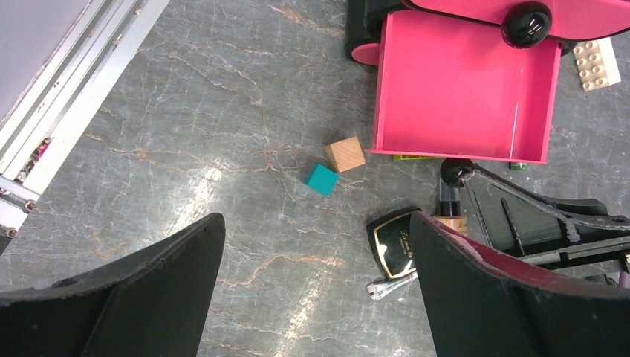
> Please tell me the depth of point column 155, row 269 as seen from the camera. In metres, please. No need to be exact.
It's about 0.09 metres away.
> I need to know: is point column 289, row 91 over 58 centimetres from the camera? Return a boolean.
False
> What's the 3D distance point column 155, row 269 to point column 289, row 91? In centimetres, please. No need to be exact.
Somewhere around 28 centimetres.
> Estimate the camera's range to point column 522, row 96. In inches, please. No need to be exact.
The camera is 12 inches from point column 522, row 96.
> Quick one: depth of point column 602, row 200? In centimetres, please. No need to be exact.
It's about 44 centimetres away.
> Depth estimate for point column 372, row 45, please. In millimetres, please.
Its depth is about 298 millimetres.
